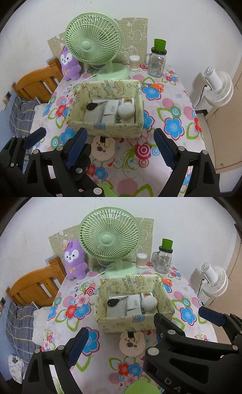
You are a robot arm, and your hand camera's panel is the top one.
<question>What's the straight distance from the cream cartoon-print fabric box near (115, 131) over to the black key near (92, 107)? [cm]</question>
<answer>13.2cm</answer>
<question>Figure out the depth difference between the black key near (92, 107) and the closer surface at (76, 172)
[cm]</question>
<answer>24.5cm</answer>
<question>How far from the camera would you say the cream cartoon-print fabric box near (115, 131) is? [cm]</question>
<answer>22.1cm</answer>
